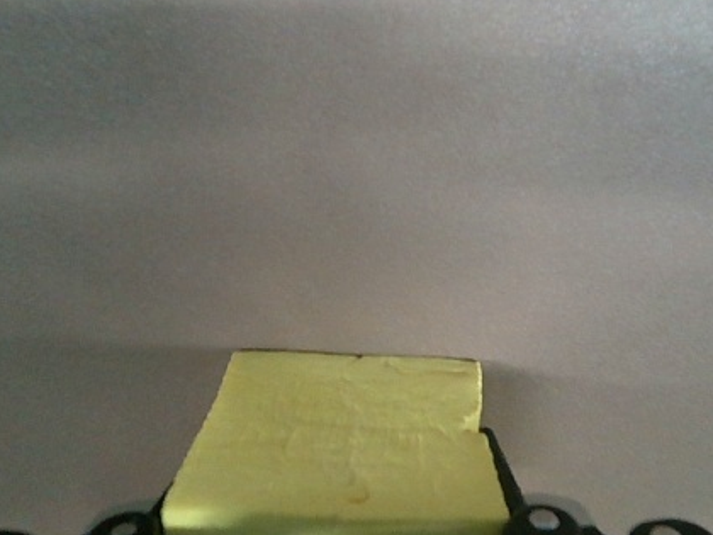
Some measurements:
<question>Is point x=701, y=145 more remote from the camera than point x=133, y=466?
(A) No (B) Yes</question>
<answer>A</answer>
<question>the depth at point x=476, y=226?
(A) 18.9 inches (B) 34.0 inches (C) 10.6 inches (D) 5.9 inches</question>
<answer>D</answer>
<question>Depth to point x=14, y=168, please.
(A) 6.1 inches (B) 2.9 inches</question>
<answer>A</answer>
